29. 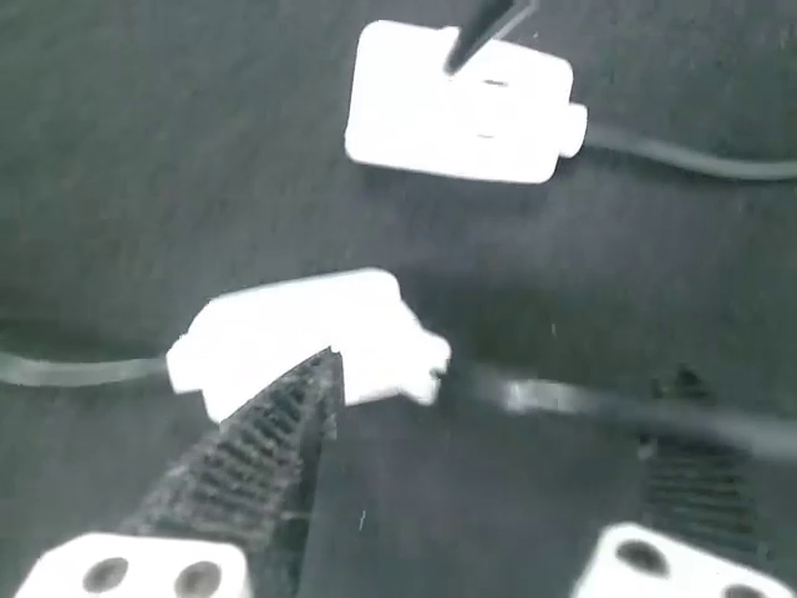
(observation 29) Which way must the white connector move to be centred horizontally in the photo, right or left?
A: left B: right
B
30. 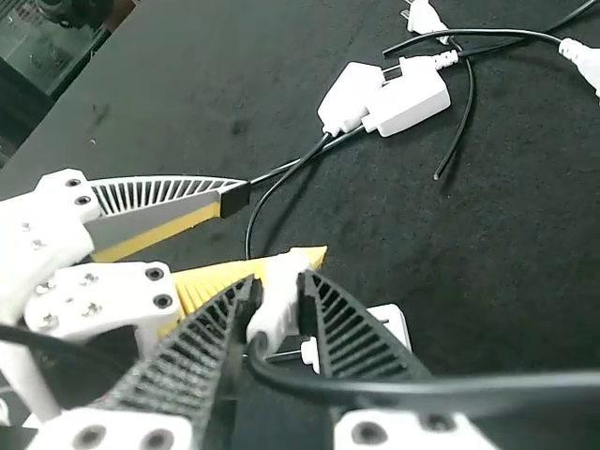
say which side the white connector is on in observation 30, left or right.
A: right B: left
A
